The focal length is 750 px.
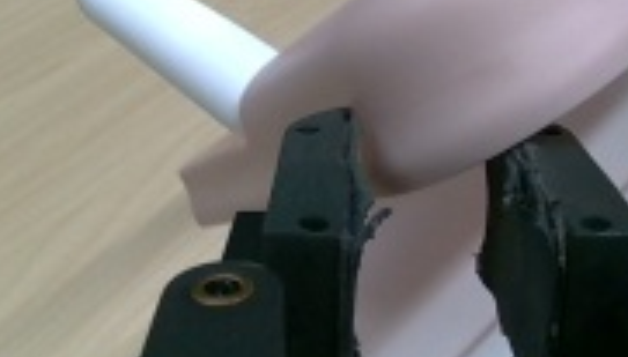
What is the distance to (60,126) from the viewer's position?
1.461 ft

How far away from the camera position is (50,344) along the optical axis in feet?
1.170

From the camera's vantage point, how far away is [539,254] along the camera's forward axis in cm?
7.9

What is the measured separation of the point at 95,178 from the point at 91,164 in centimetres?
1.1

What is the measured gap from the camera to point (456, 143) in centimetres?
9.4

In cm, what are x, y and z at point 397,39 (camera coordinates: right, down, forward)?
(1.1, -1.8, 9.4)

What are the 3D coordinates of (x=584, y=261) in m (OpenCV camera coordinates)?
(0.027, 0.008, 0.073)

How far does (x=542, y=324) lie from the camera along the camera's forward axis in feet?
0.252

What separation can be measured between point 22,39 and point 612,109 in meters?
0.385

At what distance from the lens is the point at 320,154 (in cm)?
9.3

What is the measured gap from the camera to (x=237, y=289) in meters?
0.072

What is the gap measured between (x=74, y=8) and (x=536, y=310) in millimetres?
494

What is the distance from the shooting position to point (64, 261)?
38.4cm

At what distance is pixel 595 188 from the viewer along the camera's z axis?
0.081 metres

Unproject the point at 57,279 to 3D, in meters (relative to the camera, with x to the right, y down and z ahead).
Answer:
(-0.125, 0.049, 0.379)

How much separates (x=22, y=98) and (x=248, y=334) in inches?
17.27
